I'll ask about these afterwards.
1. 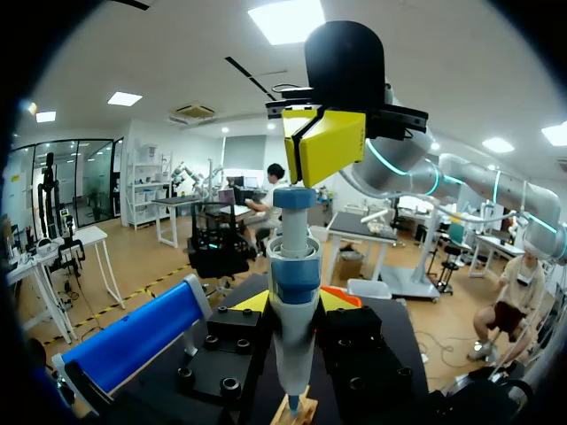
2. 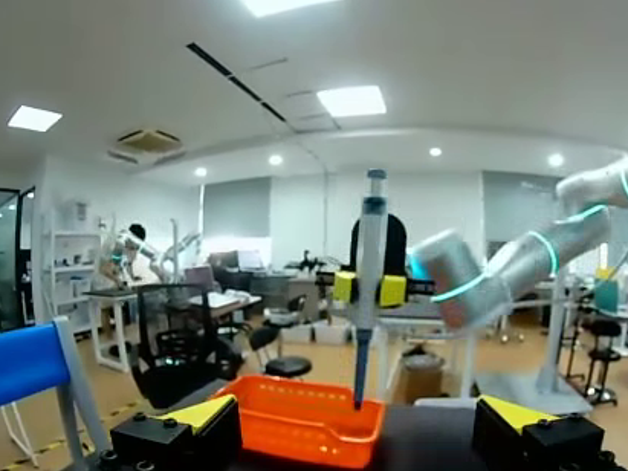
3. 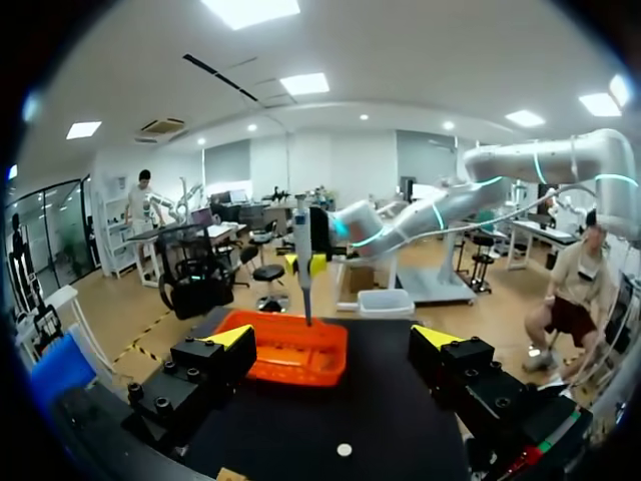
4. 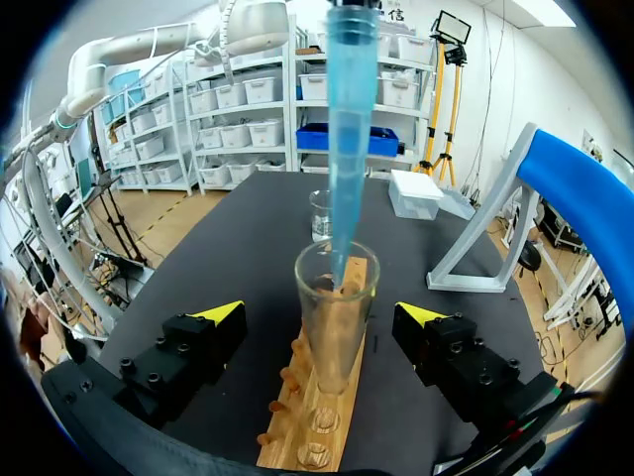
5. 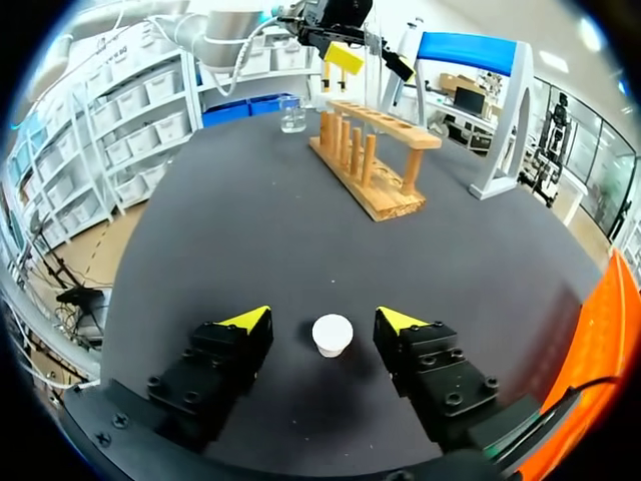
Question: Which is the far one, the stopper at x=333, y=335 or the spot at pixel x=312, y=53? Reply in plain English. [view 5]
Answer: Probably the spot at pixel x=312, y=53.

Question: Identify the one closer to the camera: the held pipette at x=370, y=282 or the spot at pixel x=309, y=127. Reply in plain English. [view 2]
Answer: That's the held pipette at x=370, y=282.

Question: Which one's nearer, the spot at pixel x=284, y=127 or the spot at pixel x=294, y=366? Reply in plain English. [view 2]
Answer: Going with the spot at pixel x=294, y=366.

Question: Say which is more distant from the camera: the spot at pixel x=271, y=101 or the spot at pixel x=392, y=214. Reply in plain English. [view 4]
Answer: The spot at pixel x=271, y=101 lies farther out.

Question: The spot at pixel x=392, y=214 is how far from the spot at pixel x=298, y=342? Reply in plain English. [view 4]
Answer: Best guess: 1.1 ft.

